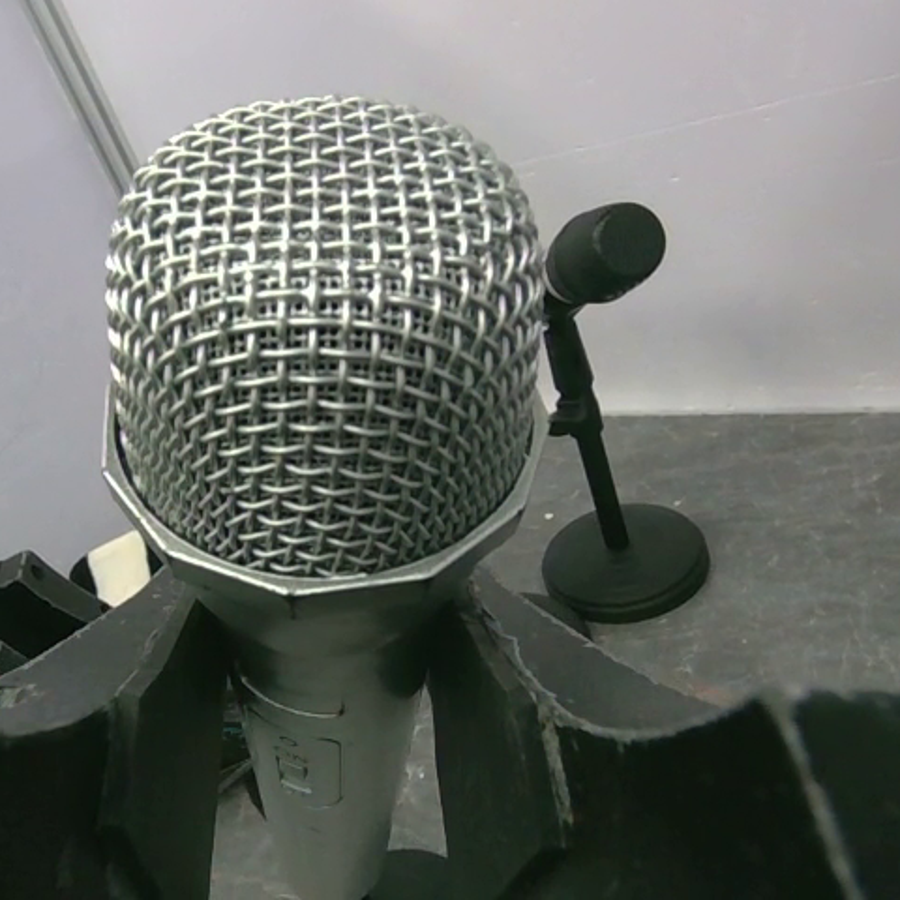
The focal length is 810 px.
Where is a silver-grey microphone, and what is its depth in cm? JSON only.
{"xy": [329, 426], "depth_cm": 7.5}
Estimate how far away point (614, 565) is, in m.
0.553
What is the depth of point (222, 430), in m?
0.077
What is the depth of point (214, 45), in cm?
80.7
